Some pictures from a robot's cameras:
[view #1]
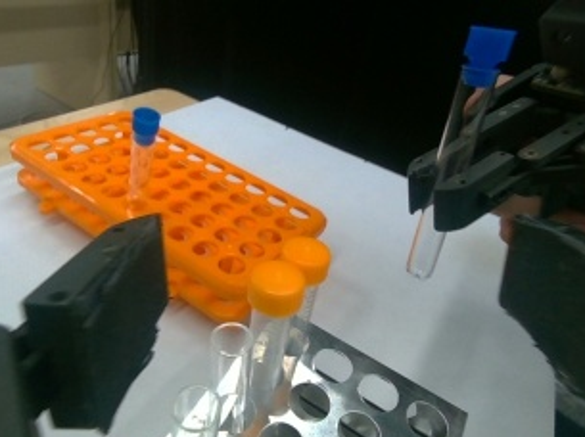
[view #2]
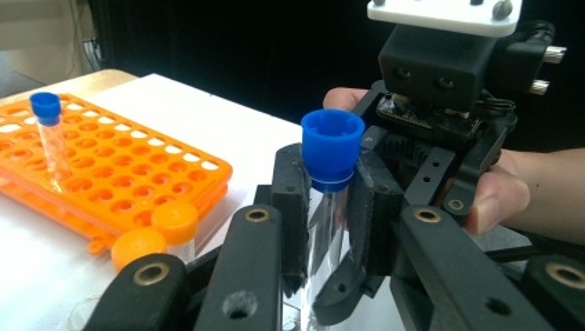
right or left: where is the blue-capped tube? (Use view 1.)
Right.
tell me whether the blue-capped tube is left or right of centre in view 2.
Left.
